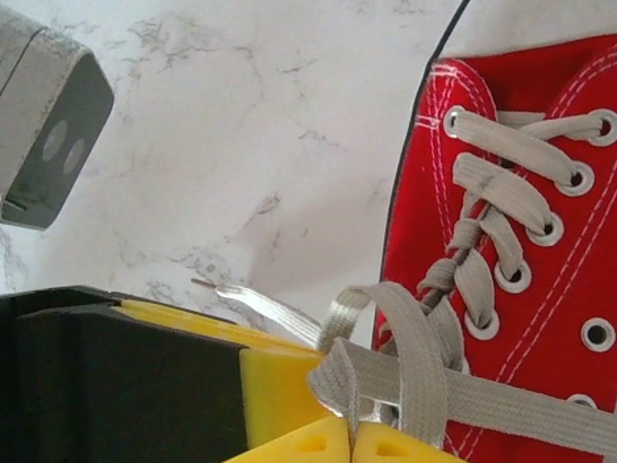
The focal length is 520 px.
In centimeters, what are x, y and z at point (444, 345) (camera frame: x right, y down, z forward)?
(3.2, 2.7, 11.8)

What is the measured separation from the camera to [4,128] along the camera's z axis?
0.110m

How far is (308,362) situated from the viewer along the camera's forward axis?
0.402ft

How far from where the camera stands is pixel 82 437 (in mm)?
104

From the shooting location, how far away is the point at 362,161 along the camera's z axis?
0.224 meters

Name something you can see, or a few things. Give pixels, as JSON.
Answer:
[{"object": "white lace", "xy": [413, 351]}]

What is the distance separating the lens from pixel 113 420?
0.104m

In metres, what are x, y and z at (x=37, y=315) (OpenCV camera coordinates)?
(-0.054, 0.017, 0.107)

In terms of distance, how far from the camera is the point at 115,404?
104 millimetres

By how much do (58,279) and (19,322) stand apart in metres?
0.252

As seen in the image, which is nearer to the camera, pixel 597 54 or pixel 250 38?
pixel 597 54

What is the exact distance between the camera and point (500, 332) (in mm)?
121

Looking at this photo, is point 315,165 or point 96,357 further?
point 315,165

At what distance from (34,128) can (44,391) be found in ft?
0.174

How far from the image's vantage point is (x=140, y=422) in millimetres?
105

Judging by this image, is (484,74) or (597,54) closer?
(597,54)

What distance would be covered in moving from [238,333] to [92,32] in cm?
33.9

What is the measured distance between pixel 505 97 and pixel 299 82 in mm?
133
